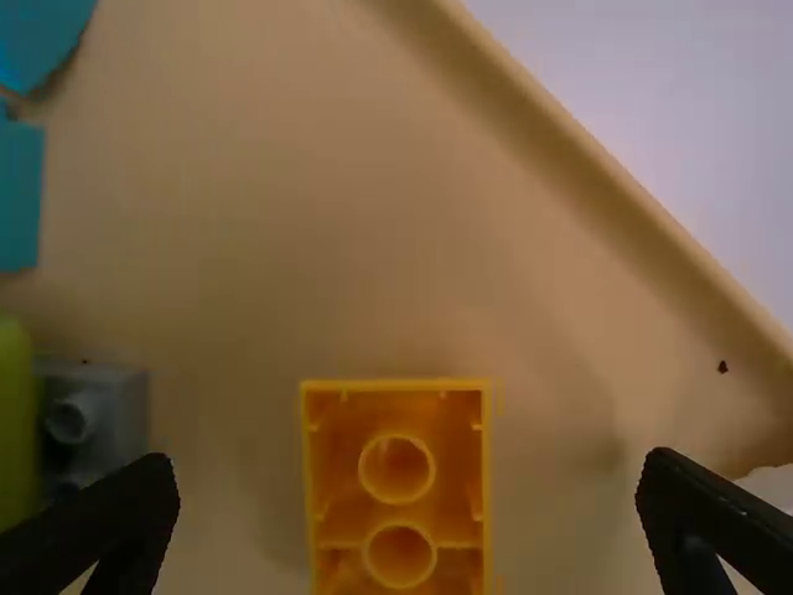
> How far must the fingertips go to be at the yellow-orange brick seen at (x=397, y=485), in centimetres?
Around 0.5 centimetres
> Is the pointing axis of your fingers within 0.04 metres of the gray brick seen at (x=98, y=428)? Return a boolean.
False
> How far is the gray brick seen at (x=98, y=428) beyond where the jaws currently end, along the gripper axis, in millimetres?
Around 10 millimetres
